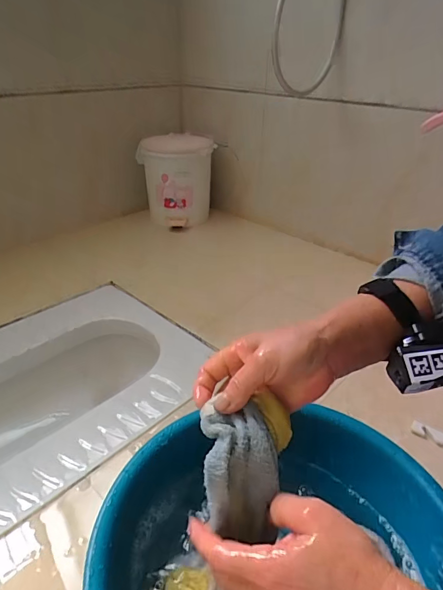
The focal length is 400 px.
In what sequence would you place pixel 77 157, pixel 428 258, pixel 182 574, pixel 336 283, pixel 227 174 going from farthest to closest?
1. pixel 227 174
2. pixel 77 157
3. pixel 336 283
4. pixel 182 574
5. pixel 428 258

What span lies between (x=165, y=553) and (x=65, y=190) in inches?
45.30

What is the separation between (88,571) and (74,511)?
7.78 inches

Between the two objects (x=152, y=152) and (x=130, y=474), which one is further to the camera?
(x=152, y=152)

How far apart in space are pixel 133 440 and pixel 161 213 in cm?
89.5

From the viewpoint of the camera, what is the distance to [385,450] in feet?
1.489

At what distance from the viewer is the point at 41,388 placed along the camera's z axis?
837 mm

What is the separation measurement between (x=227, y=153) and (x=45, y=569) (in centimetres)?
119.3

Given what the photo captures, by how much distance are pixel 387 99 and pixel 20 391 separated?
1.195 m

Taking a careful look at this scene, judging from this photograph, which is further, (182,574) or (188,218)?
(188,218)

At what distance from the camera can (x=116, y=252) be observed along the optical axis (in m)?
1.147

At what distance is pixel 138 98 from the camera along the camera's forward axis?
1.297 m

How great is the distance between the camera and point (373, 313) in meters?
0.333

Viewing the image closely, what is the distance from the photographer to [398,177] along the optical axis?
1084 millimetres

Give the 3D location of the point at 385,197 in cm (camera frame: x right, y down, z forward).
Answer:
(46.4, -27.6, 113.5)

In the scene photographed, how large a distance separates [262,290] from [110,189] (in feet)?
2.196

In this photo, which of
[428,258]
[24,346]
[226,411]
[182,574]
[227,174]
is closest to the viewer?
[226,411]

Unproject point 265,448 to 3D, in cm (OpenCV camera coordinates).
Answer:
(3.3, 11.6, 30.1)

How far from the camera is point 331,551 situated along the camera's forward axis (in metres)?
0.252

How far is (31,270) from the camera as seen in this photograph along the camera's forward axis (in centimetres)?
104.3

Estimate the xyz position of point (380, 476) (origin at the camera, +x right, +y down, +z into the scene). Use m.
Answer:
(0.183, 0.209, 0.460)

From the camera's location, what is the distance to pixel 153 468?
1.453 ft

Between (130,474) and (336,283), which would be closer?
(130,474)
